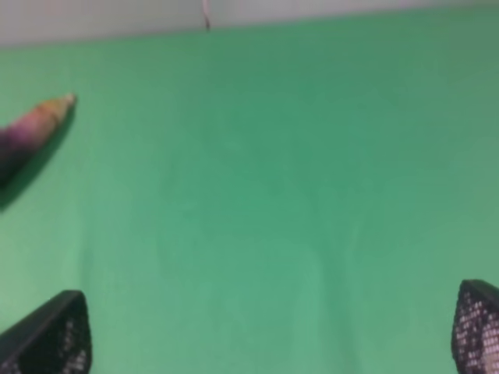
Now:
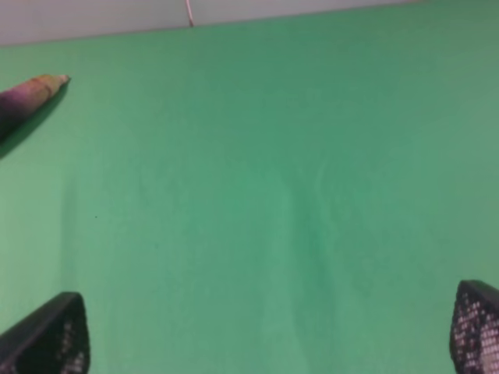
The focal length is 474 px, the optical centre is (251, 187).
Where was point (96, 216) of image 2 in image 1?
[118, 282]
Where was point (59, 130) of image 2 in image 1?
[71, 168]
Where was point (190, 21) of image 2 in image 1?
[207, 22]
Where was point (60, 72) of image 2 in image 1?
[64, 89]
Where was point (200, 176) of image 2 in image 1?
[226, 232]
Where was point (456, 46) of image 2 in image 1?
out of view
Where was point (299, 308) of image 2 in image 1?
out of view
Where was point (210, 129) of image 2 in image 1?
[233, 171]
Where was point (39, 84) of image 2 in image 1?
[45, 113]
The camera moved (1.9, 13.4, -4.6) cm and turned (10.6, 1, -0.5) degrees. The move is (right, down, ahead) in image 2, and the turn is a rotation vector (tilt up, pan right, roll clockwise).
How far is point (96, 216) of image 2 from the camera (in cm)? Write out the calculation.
Same point in image 1: (118, 282)
Lens distortion: small
With the camera's turn undone = (118, 282) rotated by (-10.6, -1, 0.5) degrees = (100, 377)
Shift in y = 377 - 216 = 161 px
Pixels from centre = 377 - 187 = 190 px
Depth = (focal length * move down - pixels from centre * move ahead) / shift = (474 * 13.4 - 190 * (-4.6)) / 161 = (6351.6 - (-874)) / 161 = 7225.6 / 161 = 44.9 cm
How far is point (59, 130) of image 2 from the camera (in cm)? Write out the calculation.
Same point in image 1: (71, 168)
Lens distortion: small
With the camera's turn undone = (71, 168) rotated by (-10.6, -1, 0.5) degrees = (59, 255)
Shift in y = 255 - 130 = 125 px
Pixels from centre = 255 - 187 = 68 px
Depth = (focal length * move down - pixels from centre * move ahead) / shift = (474 * 13.4 - 68 * (-4.6)) / 125 = (6351.6 - (-312.8)) / 125 = 6664.4 / 125 = 53.3 cm
